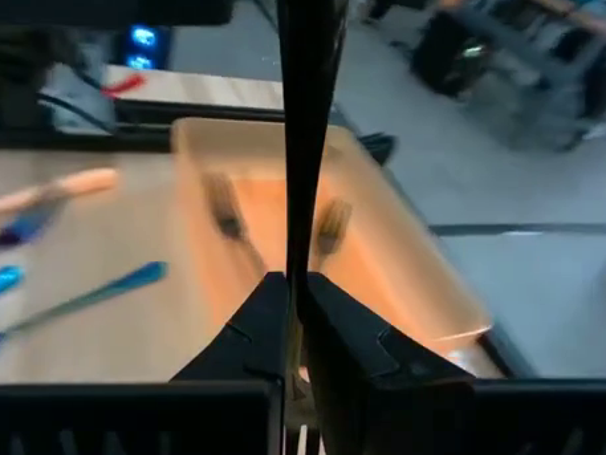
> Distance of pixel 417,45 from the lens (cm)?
About 372.8 cm.
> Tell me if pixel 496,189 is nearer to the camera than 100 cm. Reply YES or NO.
NO.
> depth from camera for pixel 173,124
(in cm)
About 47.7 cm.
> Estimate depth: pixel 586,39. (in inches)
About 112.9 in.
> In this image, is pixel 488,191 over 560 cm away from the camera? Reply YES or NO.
NO.
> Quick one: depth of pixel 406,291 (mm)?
About 399 mm.
